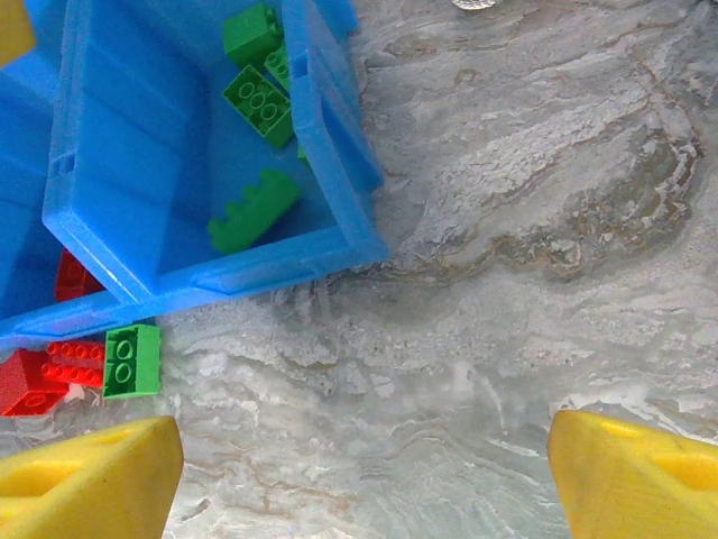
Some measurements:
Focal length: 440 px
| farther item, the red brick at column 54, row 367 vs pixel column 368, row 201 | red brick at column 54, row 367 |
| line length the red brick at column 54, row 367 to the green brick at column 130, row 359 (m) | 0.072 |
| measured depth of pixel column 441, row 211 (m) | 0.273 |
| pixel column 592, row 363-to-green brick at column 130, row 359 depth gap (m) | 0.086 |
| pixel column 298, row 318 z distance from camera (m) | 0.289 |
| distance between pixel column 298, row 318 and pixel column 368, row 201 (m) | 0.089 |
